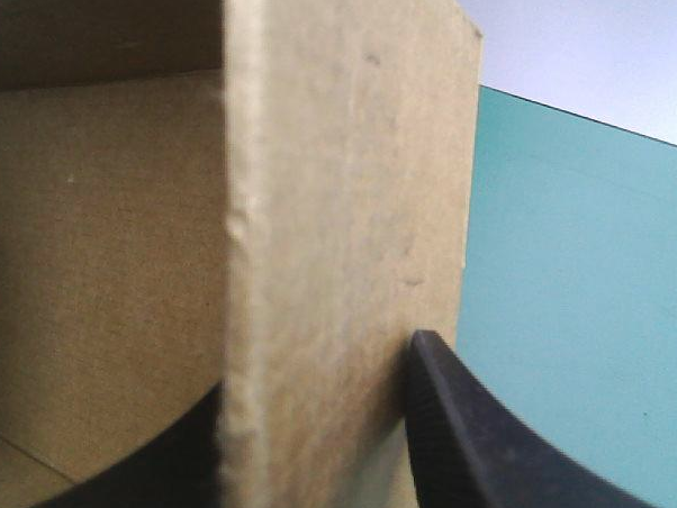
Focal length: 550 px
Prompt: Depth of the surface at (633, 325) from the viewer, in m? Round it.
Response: approx. 0.39m

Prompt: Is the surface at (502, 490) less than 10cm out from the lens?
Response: yes

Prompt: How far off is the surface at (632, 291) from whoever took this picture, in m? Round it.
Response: approx. 0.40m

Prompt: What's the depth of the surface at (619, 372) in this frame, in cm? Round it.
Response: approx. 38cm

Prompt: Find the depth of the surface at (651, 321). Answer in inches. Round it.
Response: approx. 15in

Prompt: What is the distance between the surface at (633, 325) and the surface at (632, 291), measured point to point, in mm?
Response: approx. 25mm

